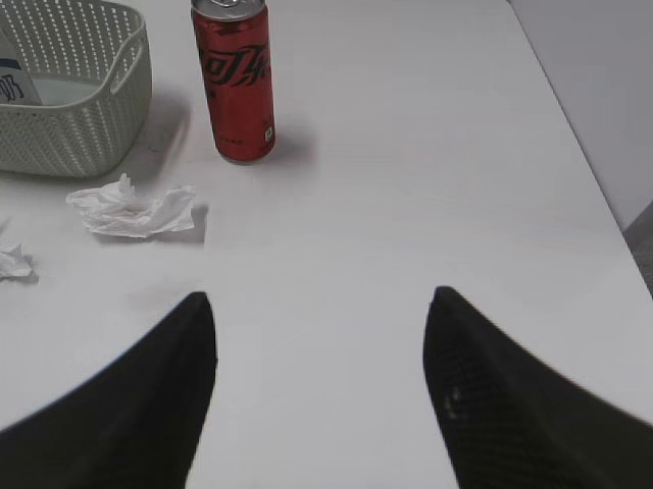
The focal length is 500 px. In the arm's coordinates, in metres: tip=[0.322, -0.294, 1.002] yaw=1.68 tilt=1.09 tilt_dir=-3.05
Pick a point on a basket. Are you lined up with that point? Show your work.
Basket: pixel (71, 122)
Where the gripper would land if lowered vertically: below the image
Gap right in the image ≈ -0.182 m
Gap up in the image ≈ 0.250 m
Image right, in the arm's axes = (cos(yaw), sin(yaw)) = (cos(1.68), sin(1.68)) = (-0.109, 0.994)
Image up, in the arm's axes = (-sin(yaw), cos(yaw)) = (-0.994, -0.109)
Move = gap right * image right + gap up * image up = -0.182 * (-0.109, 0.994) + 0.250 * (-0.994, -0.109) = (-0.229, -0.208) m
Goal = tip + move = (0.322, -0.294) + (-0.229, -0.208) = (0.093, -0.502) m
Distance to move = sqrt((-0.229)^2 + (-0.208)^2) = 0.309 m
Lined up (within 0.02 m)? 0.309 >= 0.02, so no
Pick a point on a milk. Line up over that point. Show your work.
Milk: pixel (12, 80)
Where the gripper would land if lowered vertically: below the image
Gap right in the image ≈ -0.259 m
Gap up in the image ≈ 0.323 m
Image right, in the arm's axes = (cos(yaw), sin(yaw)) = (cos(1.68), sin(1.68)) = (-0.109, 0.994)
Image up, in the arm's axes = (-sin(yaw), cos(yaw)) = (-0.994, -0.109)
Move = gap right * image right + gap up * image up = -0.259 * (-0.109, 0.994) + 0.323 * (-0.994, -0.109) = (-0.293, -0.293) m
Goal = tip + move = (0.322, -0.294) + (-0.293, -0.293) = (0.029, -0.587) m
Distance to move = sqrt((-0.293)^2 + (-0.293)^2) = 0.414 m
Lined up before moving (within 0.02 m)? 0.414 >= 0.02, so no
